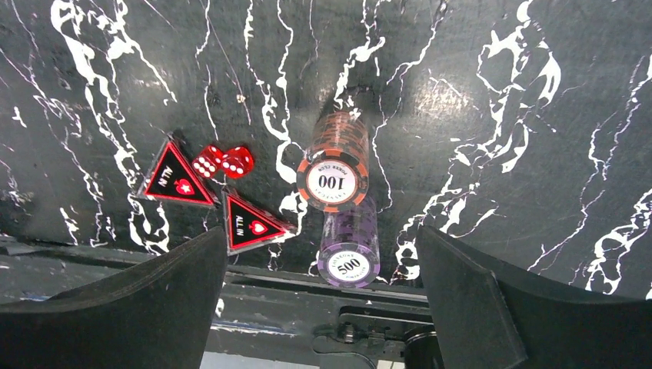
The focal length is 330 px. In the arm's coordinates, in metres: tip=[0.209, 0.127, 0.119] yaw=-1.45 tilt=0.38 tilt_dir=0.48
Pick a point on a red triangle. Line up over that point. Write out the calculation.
Red triangle: pixel (175, 184)
Going straight down, the gripper lands at: (321, 184)
Error right in the image ≈ -0.127 m
Error up in the image ≈ -0.040 m
Image right, in the arm's axes = (cos(yaw), sin(yaw)) = (cos(-1.45), sin(-1.45)) = (0.121, -0.993)
Image up, in the arm's axes = (-sin(yaw), cos(yaw)) = (0.993, 0.121)
Move = error right × image right + error up × image up = -0.127 × (0.121, -0.993) + (-0.040) × (0.993, 0.121) = (-0.055, 0.121) m
Goal = tip + move = (0.209, 0.127) + (-0.055, 0.121) = (0.154, 0.248) m
Length of the move = √((-0.055)² + 0.121²) = 0.133 m
Already lined up (within 0.02 m)? 0.133 ≥ 0.02, so no
